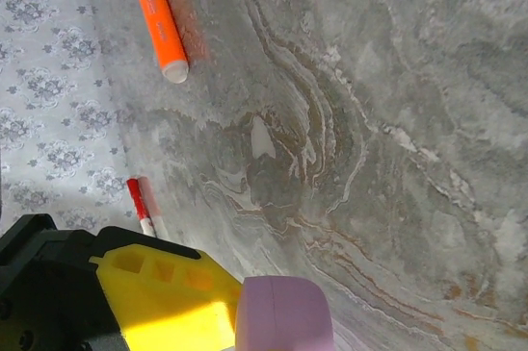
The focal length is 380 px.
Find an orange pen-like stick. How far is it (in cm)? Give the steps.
Location: (158, 15)
Edges: (153, 43), (178, 35)
Size in pixels = sqrt((178 - 153)^2 + (43 - 35)^2) = 26 px
Physical size ≈ 1.5 cm
Distance from the camera = focal length * physical size / size in pixels = 380 * 1.5 / 26 = 21.9 cm
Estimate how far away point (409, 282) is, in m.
0.097
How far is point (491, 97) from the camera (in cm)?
6.7
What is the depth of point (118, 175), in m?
0.681
